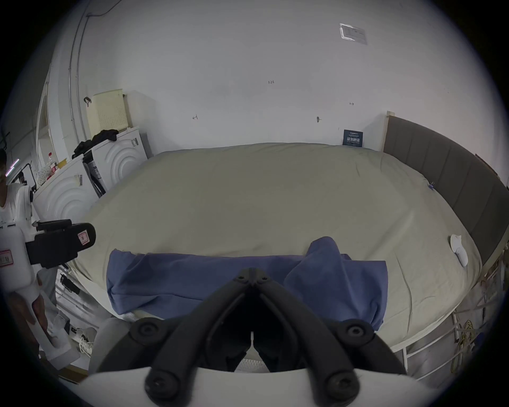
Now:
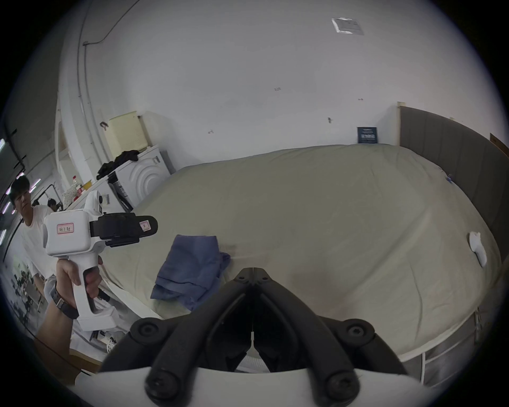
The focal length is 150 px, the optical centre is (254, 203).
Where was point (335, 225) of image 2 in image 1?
[322, 219]
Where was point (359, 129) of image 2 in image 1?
[345, 131]
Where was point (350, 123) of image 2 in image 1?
[338, 125]
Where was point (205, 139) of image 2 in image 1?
[187, 124]
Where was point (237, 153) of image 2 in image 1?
[219, 142]
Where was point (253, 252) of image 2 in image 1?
[235, 243]
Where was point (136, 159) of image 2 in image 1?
[114, 139]
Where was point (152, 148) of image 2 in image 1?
[132, 129]
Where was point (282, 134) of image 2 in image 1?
[268, 127]
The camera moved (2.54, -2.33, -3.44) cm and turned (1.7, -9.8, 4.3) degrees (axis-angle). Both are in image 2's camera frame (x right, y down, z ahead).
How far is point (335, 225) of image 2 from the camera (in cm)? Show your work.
Match in image 1: (322, 219)
Lens distortion: too large to triangulate
Depth by eye ≈ 38.0 cm
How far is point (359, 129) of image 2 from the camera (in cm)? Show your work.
Match in image 1: (345, 131)
Lens distortion: too large to triangulate
Depth by eye ≈ 87.2 cm
